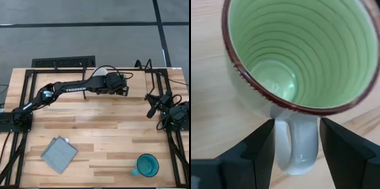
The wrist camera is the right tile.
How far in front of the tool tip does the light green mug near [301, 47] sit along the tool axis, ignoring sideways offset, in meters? 0.057 meters
